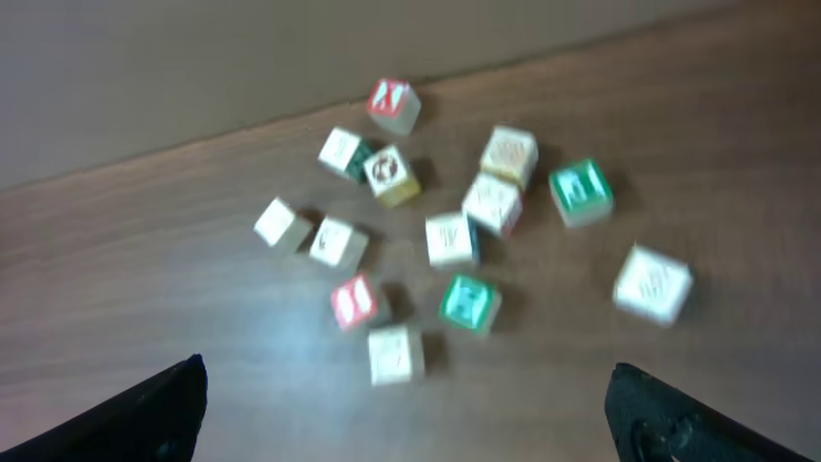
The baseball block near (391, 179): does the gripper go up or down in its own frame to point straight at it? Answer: down
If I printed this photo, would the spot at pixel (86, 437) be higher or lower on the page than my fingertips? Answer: lower
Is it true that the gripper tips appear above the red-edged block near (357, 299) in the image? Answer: no
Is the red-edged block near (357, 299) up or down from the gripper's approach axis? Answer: down
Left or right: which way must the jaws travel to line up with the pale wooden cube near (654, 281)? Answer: right
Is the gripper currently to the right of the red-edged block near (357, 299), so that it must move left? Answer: yes
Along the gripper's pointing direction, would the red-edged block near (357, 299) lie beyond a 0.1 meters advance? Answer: yes
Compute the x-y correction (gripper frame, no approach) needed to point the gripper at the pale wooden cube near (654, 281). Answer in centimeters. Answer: right: 14.0 centimeters / down: 5.3 centimeters
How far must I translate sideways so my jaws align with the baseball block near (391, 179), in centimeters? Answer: left: 1.3 centimeters
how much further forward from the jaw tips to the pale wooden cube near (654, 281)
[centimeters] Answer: 13.0 centimeters
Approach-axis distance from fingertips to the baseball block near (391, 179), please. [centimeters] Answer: 23.0 centimeters
